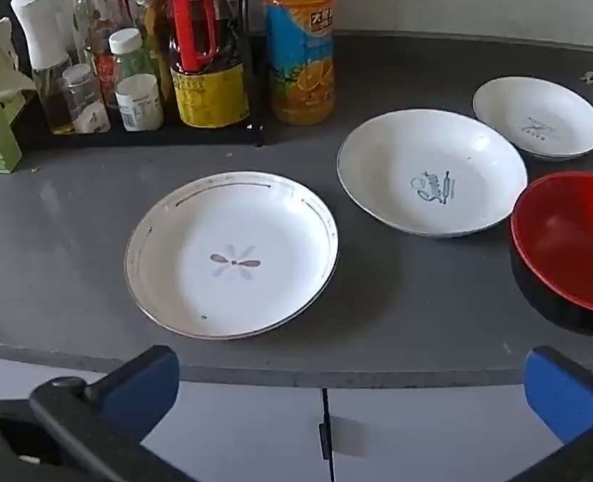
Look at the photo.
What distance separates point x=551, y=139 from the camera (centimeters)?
60.8 centimeters or so.
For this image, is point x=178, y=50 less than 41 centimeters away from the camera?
No.
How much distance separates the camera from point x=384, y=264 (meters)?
Around 0.501 meters.
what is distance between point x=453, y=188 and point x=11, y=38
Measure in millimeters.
Around 649 millimeters.
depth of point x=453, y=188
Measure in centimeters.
Somewhere near 55.8 centimeters.
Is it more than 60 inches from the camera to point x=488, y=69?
No.
